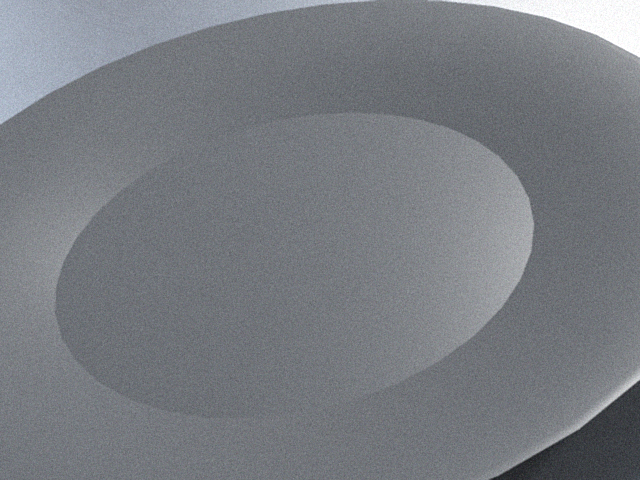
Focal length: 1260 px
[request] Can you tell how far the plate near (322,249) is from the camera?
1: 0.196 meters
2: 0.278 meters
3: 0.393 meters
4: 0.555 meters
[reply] 3
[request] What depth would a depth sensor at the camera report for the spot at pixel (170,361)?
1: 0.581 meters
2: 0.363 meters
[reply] 2
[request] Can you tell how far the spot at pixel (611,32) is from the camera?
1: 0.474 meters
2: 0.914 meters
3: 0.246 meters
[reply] 1
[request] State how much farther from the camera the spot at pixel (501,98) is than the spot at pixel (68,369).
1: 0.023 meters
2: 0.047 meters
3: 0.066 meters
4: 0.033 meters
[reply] 3
